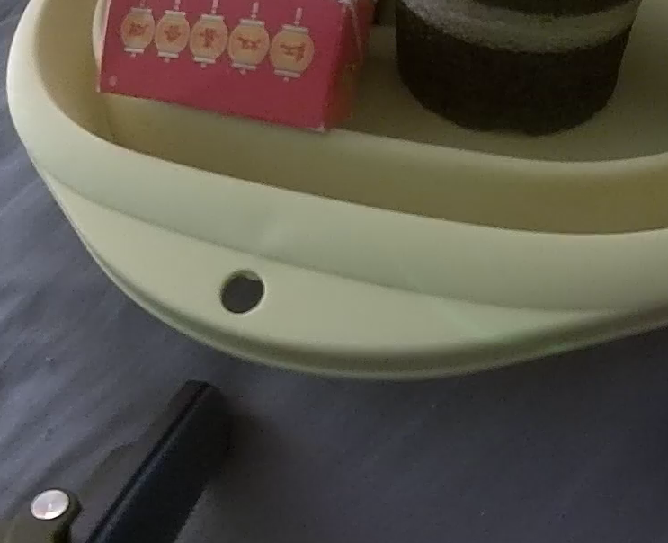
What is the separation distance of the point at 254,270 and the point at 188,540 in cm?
6.2

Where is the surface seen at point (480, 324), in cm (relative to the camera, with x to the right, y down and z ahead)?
(2.3, 0.8, 8.5)

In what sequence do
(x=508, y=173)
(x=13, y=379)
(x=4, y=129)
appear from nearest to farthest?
(x=508, y=173)
(x=13, y=379)
(x=4, y=129)

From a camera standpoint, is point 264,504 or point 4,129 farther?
point 4,129

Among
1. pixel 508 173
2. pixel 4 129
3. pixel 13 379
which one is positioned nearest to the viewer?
pixel 508 173

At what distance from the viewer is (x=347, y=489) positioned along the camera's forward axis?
10.8 centimetres

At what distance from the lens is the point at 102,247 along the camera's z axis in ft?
0.355

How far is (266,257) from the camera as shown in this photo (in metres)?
0.100

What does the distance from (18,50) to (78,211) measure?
6.5 cm

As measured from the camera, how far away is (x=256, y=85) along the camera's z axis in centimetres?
10.5

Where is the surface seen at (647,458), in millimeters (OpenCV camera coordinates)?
(64, 42, 99)

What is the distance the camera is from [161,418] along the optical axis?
0.333 feet

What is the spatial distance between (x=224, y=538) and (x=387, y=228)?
0.242ft

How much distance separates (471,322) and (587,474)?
0.047m

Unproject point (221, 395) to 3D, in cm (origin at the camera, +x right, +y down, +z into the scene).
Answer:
(-2.5, 2.6, 11.5)

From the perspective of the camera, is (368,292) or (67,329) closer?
(368,292)

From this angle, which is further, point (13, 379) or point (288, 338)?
point (13, 379)

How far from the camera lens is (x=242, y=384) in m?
0.123

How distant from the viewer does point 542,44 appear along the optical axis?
0.099 m

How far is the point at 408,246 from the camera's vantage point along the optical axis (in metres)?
0.088

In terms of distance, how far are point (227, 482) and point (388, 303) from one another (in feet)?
0.185

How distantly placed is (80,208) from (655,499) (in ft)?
0.452

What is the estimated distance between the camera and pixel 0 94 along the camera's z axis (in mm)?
190
